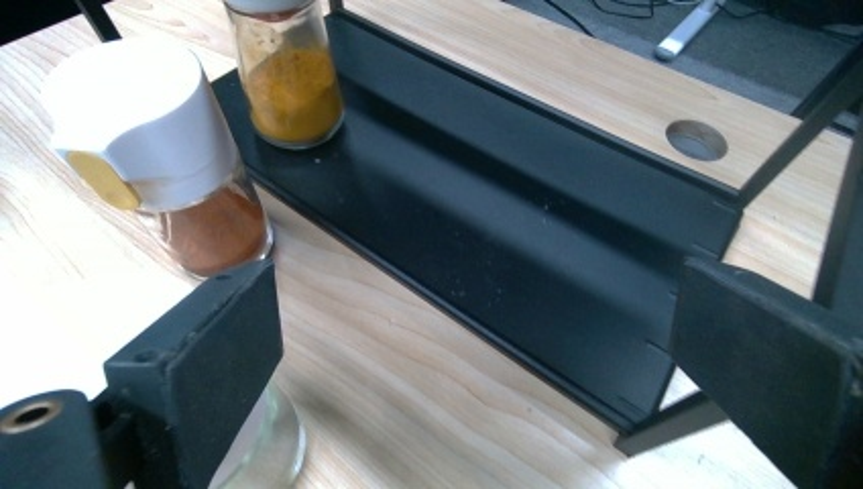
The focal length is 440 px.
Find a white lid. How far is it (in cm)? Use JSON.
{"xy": [127, 96], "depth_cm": 17.2}
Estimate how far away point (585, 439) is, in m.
0.23
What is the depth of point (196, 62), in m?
0.19
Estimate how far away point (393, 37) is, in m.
0.40
